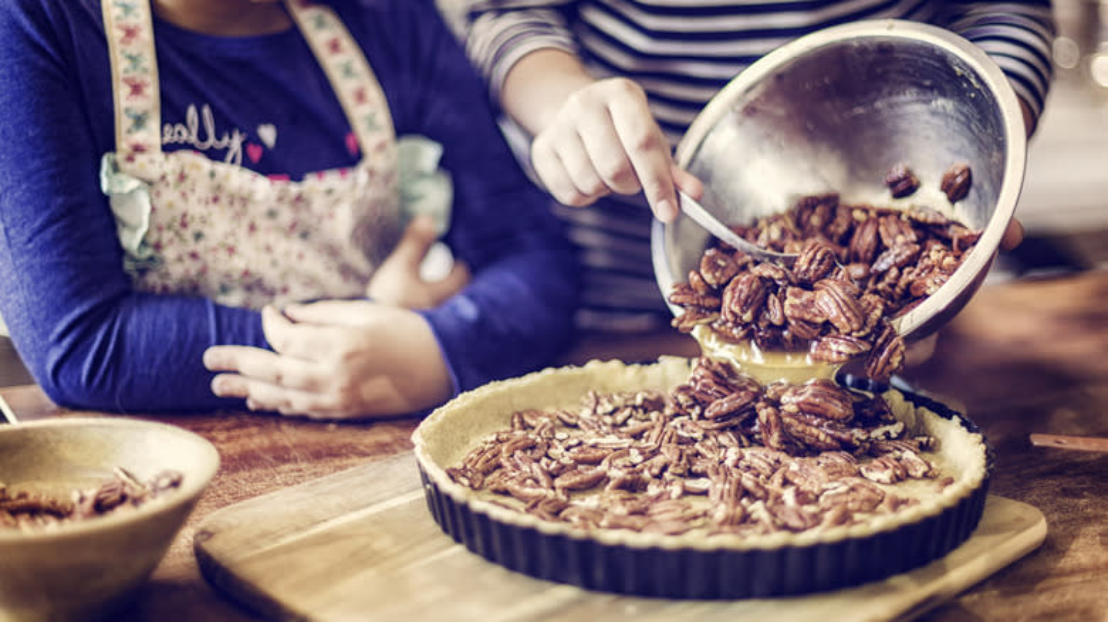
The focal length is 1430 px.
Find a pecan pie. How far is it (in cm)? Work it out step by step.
Location: (699, 482)
Edge pixels: (422, 469), (985, 490)
Apparent size = √((985 - 422)² + (490 - 469)²) = 563 px
True size ≈ 24.4 cm
Depth = focal length × true size / apparent size = 1430 × 24.4 / 563 = 62.0 cm
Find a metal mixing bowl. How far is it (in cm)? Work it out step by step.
Location: (858, 142)
Edge pixels: (676, 159), (1023, 125)
Apparent size = √((1023 - 676)² + (159 - 125)²) = 349 px
True size ≈ 17.0 cm
Depth = focal length × true size / apparent size = 1430 × 17.0 / 349 = 69.7 cm
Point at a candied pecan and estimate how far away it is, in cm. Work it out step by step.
Location: (818, 399)
Edge pixels: (781, 395), (853, 404)
Apparent size = √((853 - 781)² + (404 - 395)²) = 73 px
True size ≈ 3.2 cm
Depth = focal length × true size / apparent size = 1430 × 3.2 / 73 = 62.7 cm
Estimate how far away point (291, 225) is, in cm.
78.5
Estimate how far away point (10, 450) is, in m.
0.562
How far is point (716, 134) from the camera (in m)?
0.715
